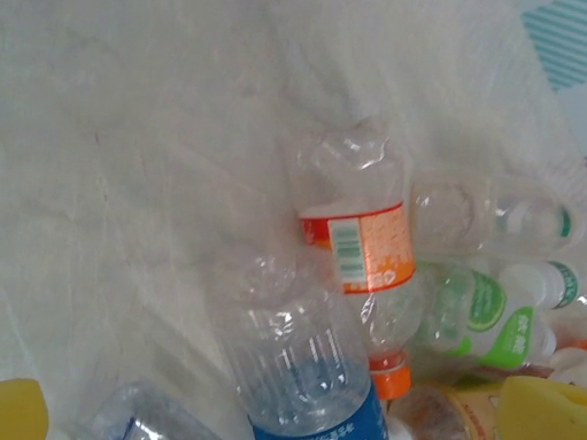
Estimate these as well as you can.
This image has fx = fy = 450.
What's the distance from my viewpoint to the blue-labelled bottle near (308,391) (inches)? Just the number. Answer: 7.8
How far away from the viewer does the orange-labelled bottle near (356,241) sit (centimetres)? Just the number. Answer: 22.6
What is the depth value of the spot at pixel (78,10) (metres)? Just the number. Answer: 0.200
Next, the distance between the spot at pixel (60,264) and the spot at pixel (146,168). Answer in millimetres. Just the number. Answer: 60
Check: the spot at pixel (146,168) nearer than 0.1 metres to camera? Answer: no
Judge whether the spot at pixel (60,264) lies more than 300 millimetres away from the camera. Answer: no
